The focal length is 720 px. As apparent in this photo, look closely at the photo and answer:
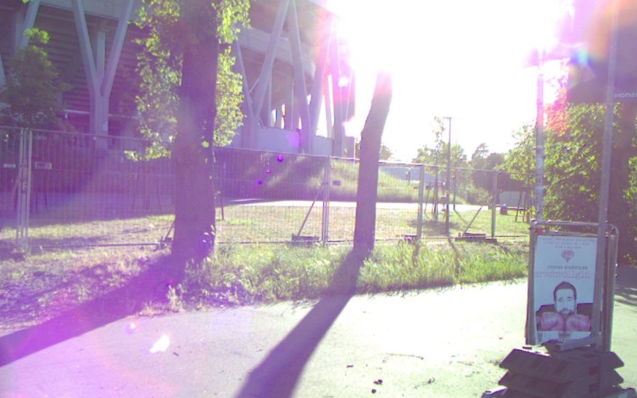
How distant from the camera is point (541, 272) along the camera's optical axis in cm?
598

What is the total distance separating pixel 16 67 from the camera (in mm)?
21981

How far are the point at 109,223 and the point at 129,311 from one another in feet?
41.4

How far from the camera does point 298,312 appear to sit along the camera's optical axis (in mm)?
7826

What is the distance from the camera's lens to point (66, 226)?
685 inches

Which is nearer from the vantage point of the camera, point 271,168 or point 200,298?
point 200,298

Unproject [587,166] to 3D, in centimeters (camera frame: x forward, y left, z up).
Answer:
(1856, -645, 75)

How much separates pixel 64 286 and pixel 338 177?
8725mm

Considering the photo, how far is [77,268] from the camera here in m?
9.14

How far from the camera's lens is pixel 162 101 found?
9.93m

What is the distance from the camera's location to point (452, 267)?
12002 millimetres

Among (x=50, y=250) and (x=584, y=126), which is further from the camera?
(x=584, y=126)

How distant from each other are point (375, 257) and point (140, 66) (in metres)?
5.13

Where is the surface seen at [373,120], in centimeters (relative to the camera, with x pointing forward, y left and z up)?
(1301, -95, 135)

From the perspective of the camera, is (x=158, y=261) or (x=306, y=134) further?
(x=306, y=134)

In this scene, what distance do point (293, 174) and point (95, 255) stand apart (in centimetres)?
5135

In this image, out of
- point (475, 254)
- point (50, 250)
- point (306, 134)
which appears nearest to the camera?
point (50, 250)

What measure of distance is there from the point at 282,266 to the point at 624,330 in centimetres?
437

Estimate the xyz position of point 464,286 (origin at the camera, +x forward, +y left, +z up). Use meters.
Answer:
(10.92, -2.09, -1.23)

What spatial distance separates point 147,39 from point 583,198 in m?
11.3

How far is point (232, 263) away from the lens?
10182 mm

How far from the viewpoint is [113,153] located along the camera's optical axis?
54.4 meters

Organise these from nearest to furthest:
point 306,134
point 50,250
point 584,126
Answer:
point 50,250
point 584,126
point 306,134
